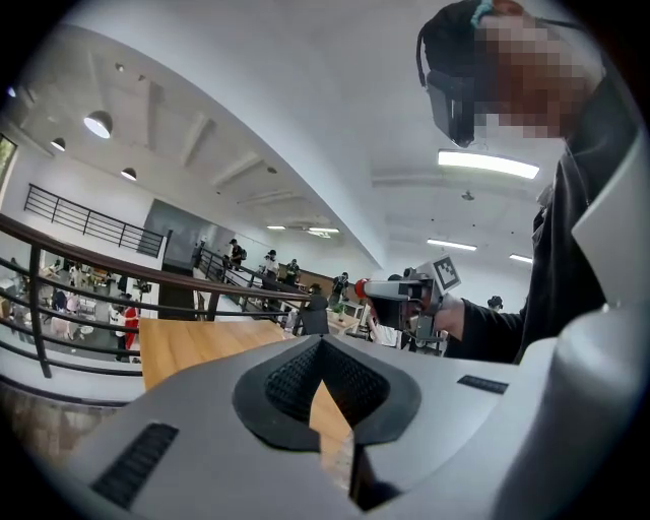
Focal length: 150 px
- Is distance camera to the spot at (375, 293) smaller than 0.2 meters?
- No.
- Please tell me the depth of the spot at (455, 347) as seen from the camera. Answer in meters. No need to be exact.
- 0.24 meters from the camera.
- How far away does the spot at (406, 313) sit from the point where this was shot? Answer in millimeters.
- Looks like 268 millimeters.
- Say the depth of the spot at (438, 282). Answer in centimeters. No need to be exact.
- Looks like 23 centimeters.
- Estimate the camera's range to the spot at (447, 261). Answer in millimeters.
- Estimated at 248 millimeters.
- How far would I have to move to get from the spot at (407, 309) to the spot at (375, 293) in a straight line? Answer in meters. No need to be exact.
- 0.08 meters or so.
